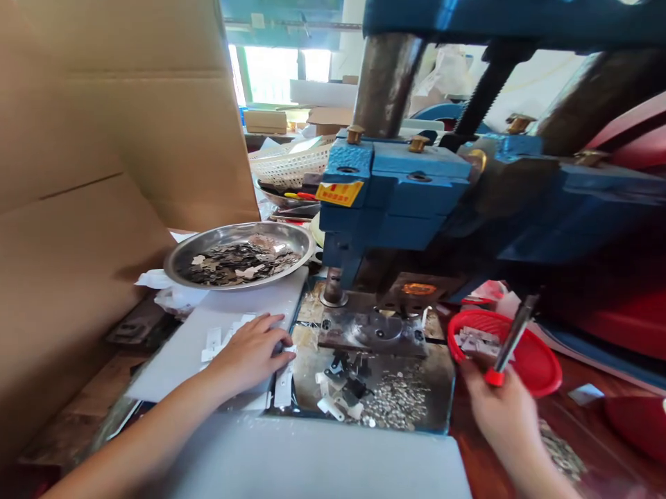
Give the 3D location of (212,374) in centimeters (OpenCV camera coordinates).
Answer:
(-14.2, 19.7, 25.6)

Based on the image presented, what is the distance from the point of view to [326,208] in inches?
5.17

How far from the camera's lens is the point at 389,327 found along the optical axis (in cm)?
34.5

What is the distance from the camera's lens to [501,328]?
1.605 feet

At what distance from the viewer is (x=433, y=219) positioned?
0.132m

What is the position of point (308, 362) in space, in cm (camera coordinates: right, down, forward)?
(-3.9, 23.7, 34.7)

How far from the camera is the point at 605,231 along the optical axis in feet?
0.412

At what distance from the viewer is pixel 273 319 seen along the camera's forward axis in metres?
0.373

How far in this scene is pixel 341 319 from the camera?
15.75 inches

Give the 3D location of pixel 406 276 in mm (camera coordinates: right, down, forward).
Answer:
(68, 34, 204)

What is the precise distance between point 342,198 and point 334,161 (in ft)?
0.095

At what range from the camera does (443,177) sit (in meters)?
0.118

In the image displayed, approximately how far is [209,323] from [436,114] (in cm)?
104.0

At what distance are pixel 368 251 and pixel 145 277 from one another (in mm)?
379

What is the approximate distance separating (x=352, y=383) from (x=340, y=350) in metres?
0.059

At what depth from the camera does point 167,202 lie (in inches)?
25.90
